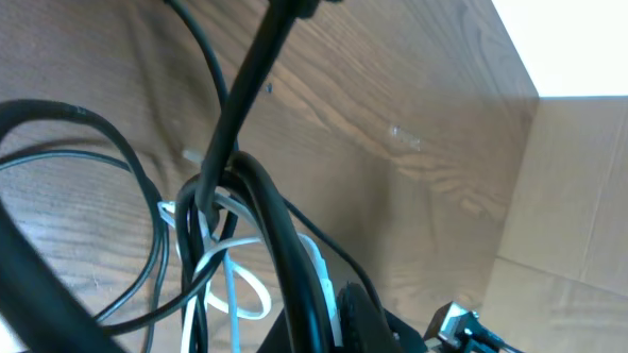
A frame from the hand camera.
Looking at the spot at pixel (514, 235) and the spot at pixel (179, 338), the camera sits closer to the spot at pixel (179, 338).
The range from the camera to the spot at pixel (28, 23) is 0.205 meters.
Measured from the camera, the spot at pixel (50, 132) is 0.220 meters away.
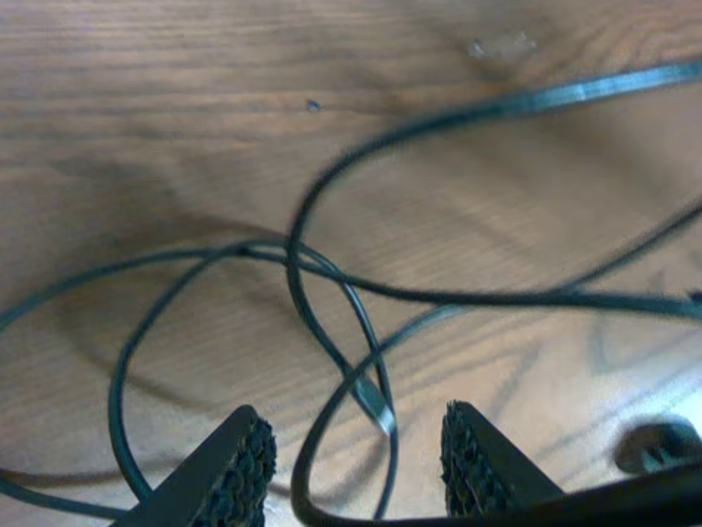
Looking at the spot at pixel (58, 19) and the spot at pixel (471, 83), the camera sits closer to the spot at pixel (58, 19).
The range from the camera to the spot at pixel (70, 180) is 0.236 meters.
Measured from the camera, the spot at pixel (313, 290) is 0.269 meters away.
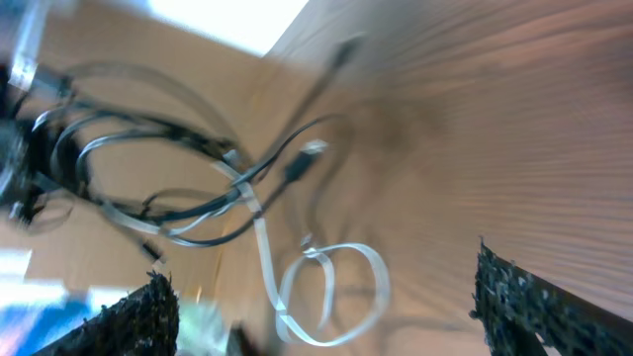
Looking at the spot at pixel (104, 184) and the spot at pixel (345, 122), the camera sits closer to the spot at pixel (345, 122).
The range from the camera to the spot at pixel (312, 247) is 0.435 meters.
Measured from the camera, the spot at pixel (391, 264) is 0.285 meters away.
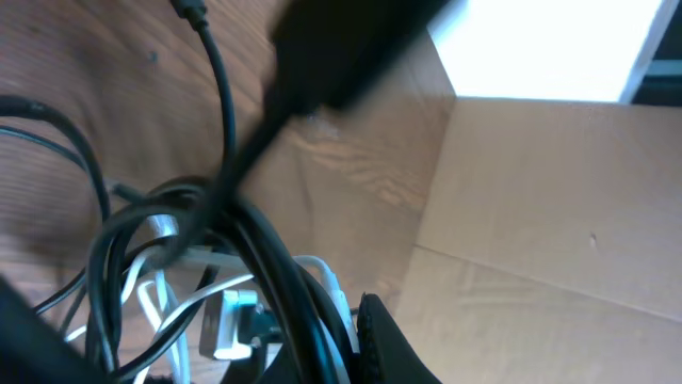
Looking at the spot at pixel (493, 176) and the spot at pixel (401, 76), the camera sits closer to the spot at pixel (401, 76).
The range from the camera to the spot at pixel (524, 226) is 0.775 meters.
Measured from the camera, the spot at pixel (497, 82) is 0.817 meters away.
